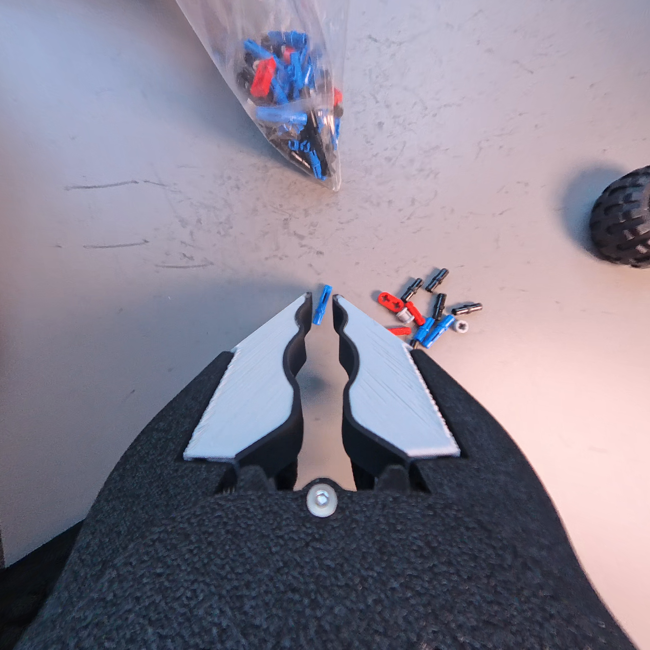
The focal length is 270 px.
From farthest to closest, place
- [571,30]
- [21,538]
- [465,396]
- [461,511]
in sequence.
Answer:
[571,30] > [21,538] > [465,396] > [461,511]

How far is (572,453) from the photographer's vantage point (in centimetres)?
16.1

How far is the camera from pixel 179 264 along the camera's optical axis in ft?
0.531

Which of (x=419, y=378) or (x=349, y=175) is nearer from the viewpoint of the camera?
(x=419, y=378)

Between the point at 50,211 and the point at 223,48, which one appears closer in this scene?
the point at 223,48

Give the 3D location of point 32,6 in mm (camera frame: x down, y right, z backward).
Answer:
(-195, -179, -167)

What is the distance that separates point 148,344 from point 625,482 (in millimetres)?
291

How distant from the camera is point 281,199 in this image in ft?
0.542

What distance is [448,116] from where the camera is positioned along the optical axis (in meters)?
0.170

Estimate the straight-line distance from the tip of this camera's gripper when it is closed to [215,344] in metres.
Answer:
0.070

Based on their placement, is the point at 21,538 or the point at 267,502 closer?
the point at 267,502

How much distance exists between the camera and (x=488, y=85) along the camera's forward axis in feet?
0.561

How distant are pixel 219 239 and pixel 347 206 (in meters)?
0.080

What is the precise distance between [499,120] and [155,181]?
0.706 feet

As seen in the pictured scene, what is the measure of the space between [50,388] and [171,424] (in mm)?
147

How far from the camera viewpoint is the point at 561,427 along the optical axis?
162 mm

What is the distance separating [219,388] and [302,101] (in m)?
0.135

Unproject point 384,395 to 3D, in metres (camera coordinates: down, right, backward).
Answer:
(0.020, 0.017, -0.079)

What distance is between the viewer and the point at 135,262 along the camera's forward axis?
0.161m

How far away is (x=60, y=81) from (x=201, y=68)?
0.085 meters

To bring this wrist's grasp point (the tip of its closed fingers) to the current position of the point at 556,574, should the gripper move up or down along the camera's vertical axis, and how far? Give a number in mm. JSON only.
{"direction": "down", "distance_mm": 56}

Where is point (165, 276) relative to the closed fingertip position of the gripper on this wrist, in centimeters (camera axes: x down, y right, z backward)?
(-1.5, -9.5, -0.9)

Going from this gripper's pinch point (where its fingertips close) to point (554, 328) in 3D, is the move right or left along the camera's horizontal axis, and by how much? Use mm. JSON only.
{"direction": "right", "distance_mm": 138}

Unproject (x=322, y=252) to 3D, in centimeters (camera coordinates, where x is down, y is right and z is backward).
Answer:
(-4.4, -0.2, -16.4)

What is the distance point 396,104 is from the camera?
169 millimetres

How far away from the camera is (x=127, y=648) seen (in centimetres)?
3.7

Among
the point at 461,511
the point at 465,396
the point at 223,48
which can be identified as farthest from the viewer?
the point at 223,48
